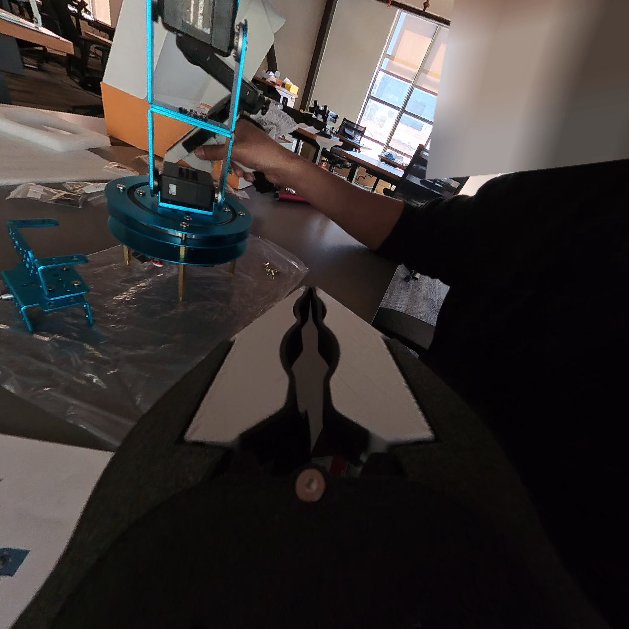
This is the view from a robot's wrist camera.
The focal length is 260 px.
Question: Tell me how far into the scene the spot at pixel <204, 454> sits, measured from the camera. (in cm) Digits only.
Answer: 6.0

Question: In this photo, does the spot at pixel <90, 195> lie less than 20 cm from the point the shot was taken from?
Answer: No.

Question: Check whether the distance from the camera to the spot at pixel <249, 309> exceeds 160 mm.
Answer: Yes.

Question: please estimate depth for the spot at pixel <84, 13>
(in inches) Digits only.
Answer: 168.5

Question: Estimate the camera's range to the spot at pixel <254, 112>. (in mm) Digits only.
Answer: 400

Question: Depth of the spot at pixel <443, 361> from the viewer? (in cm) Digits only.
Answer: 33.6

